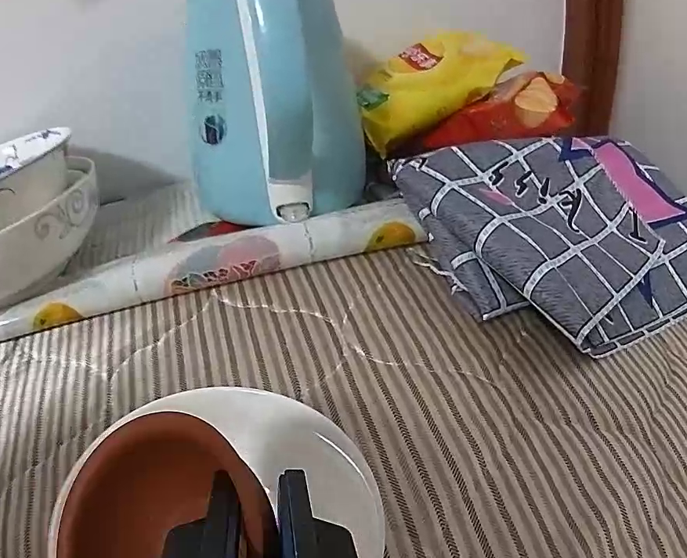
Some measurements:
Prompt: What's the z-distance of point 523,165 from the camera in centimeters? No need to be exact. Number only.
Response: 34

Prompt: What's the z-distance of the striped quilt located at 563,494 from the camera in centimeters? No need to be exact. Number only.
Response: 21

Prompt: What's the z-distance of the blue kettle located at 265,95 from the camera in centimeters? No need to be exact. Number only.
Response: 26

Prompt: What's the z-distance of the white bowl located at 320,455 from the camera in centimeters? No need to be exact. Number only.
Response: 17

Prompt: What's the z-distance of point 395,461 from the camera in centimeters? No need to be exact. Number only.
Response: 23

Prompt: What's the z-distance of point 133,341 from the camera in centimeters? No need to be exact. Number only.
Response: 29

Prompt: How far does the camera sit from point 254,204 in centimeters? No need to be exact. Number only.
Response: 36

